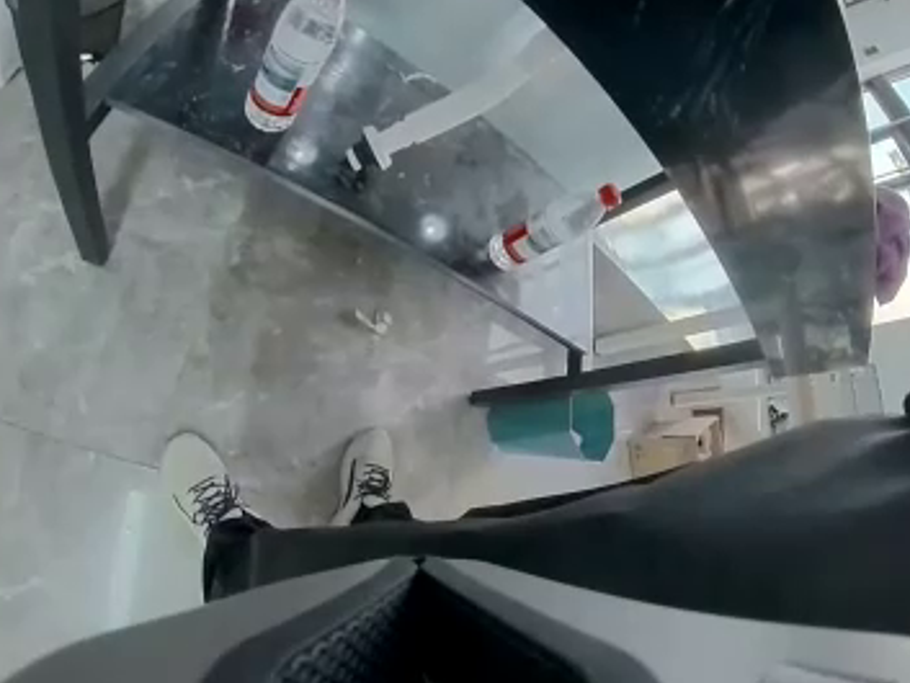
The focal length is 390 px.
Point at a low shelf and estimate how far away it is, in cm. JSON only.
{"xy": [442, 197], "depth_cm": 59.4}
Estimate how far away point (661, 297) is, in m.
1.253
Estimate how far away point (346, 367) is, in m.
0.835
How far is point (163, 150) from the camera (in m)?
0.652
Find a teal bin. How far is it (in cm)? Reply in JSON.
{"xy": [547, 426], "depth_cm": 88.8}
